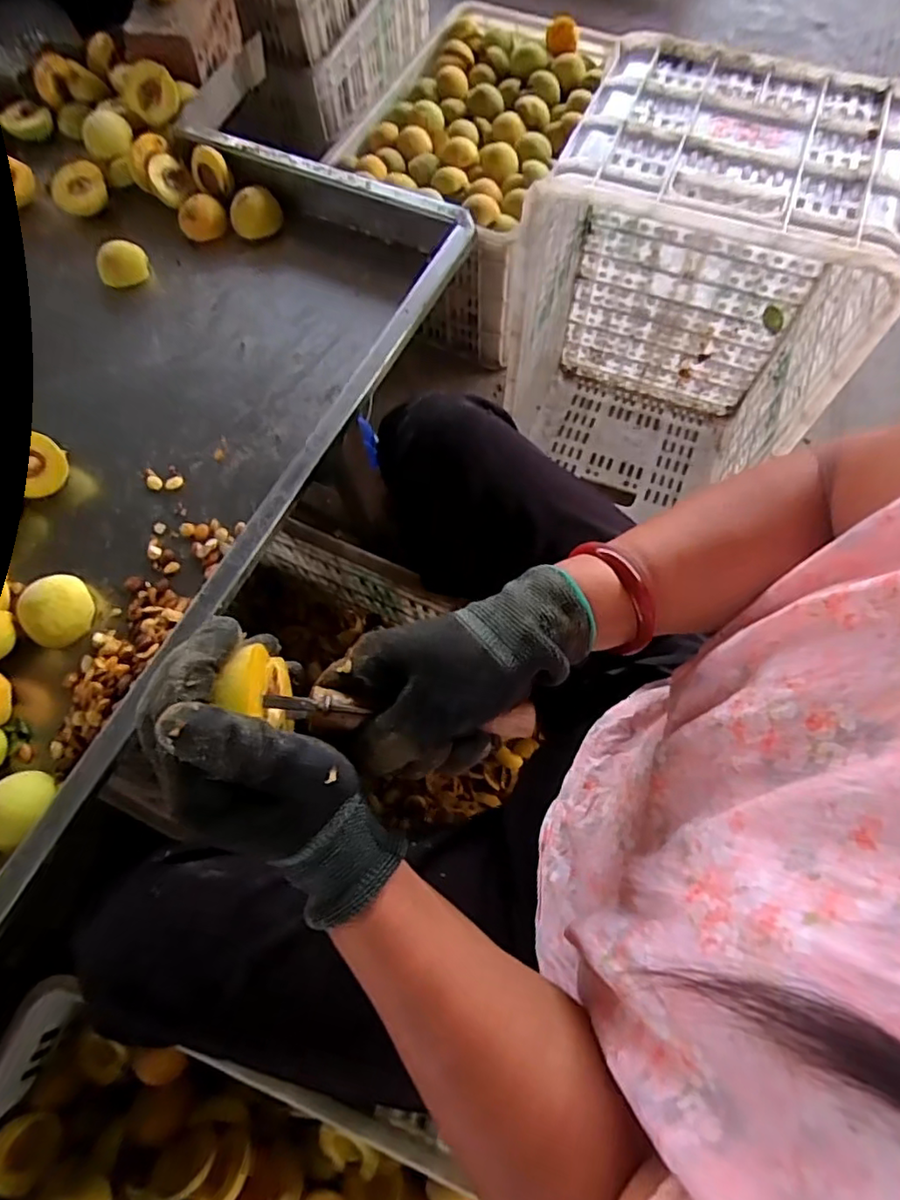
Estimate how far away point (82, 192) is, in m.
0.70
